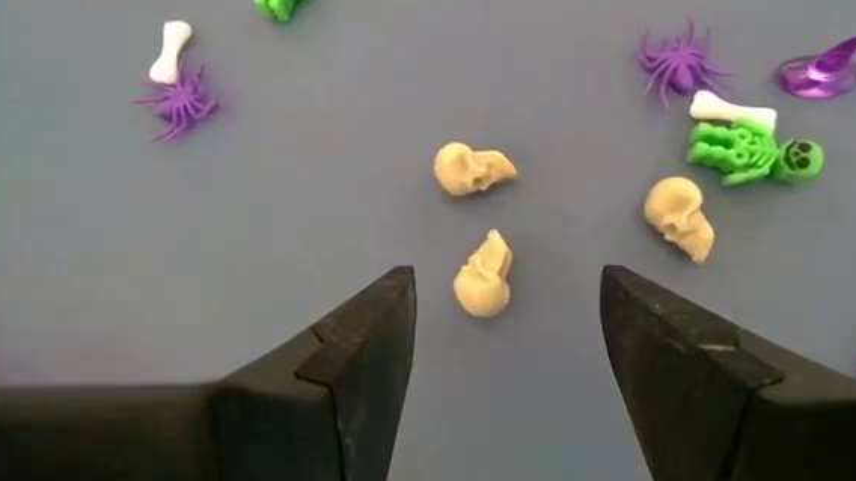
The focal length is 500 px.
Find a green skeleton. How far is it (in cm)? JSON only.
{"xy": [754, 154], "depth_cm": 14.1}
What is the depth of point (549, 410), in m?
0.14
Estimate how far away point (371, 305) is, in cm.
8.2
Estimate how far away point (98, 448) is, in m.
0.04
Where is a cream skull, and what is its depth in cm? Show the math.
Position in the image: (481, 276)
Opposite edges: (465, 310), (510, 251)
Size in the image = √((510 - 465)² + (310 - 251)²) = 74 px
Actual size ≈ 2.1 cm
Distance = focal length × actual size / size in the image = 500 × 2.1 / 74 = 14.2 cm
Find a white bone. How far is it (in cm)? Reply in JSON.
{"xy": [734, 109], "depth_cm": 14.9}
